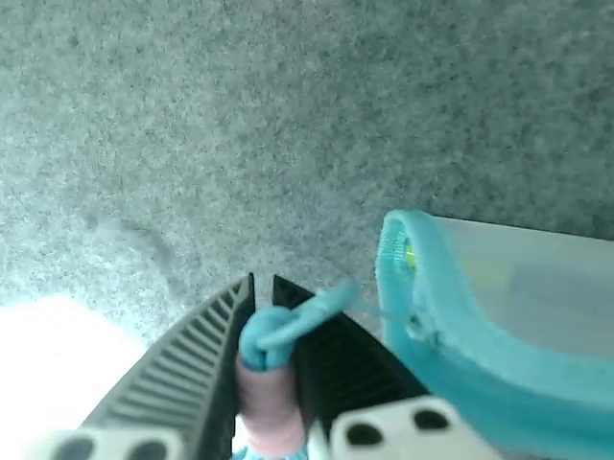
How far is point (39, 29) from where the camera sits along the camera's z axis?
0.200 meters

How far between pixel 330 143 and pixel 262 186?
1.45 inches

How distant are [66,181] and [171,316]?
83mm

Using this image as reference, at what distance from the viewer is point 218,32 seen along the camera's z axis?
0.617 feet

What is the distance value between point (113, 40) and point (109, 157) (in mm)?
52

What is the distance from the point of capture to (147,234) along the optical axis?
0.698 ft

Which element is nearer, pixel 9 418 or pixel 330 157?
pixel 330 157

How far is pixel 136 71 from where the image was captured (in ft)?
0.642

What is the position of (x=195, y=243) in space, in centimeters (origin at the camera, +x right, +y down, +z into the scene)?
(-5.5, 0.5, 21.1)

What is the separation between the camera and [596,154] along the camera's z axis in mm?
179

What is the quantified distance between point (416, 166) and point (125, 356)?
0.578 feet

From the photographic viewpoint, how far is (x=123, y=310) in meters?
0.224

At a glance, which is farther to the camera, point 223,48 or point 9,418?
point 9,418

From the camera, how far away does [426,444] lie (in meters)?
0.070

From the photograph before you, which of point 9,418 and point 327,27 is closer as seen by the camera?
point 327,27

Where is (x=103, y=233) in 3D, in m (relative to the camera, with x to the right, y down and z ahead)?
(-0.101, 0.000, 0.214)

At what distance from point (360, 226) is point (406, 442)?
13.5 centimetres

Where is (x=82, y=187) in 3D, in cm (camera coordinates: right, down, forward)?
(-10.8, -2.2, 20.9)

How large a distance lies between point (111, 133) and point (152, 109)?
0.023 meters

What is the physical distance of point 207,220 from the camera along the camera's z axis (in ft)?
0.681

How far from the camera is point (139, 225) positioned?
0.694 feet
